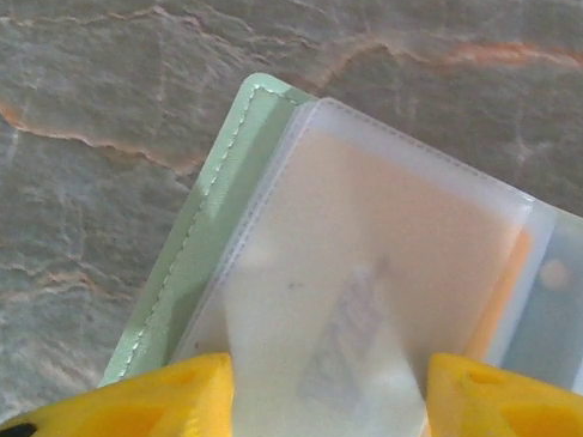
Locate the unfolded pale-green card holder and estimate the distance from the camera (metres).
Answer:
[186, 278], 0.107 metres

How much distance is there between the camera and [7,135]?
118mm

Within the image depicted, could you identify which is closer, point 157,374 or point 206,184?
point 157,374

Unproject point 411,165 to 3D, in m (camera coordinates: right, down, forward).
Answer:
(0.027, -0.012, 0.102)

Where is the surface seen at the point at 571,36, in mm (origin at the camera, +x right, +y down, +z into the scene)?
(70, -46, 110)

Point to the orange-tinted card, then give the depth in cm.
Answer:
[420,223], 10.0 cm

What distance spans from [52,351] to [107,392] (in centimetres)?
4.1

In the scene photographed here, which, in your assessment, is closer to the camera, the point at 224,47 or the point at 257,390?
the point at 257,390

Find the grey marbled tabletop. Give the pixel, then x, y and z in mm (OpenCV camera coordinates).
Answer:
(85,37), at (-52, -46, 120)

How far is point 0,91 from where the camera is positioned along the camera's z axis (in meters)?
0.120

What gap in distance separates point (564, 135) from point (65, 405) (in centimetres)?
11.5

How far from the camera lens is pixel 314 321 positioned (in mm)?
97

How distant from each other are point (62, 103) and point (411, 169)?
86mm

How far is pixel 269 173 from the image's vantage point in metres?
0.105

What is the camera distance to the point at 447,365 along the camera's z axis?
0.274 ft

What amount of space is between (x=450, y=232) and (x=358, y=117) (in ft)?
0.115

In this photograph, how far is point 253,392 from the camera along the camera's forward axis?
0.318ft

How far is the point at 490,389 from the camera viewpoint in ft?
0.241

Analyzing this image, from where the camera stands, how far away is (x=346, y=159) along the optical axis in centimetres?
10.3
